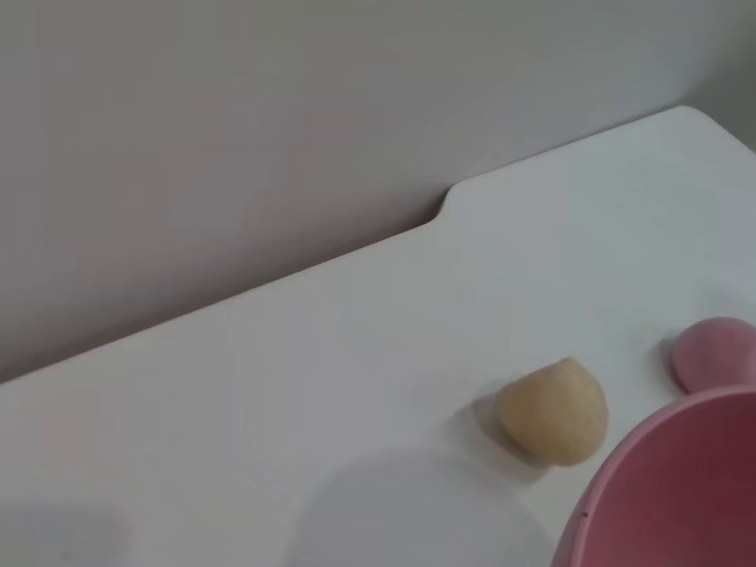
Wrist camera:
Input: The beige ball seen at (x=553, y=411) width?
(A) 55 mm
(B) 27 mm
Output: (A) 55 mm
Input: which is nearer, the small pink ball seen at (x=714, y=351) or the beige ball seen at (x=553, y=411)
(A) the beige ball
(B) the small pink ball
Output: (A) the beige ball
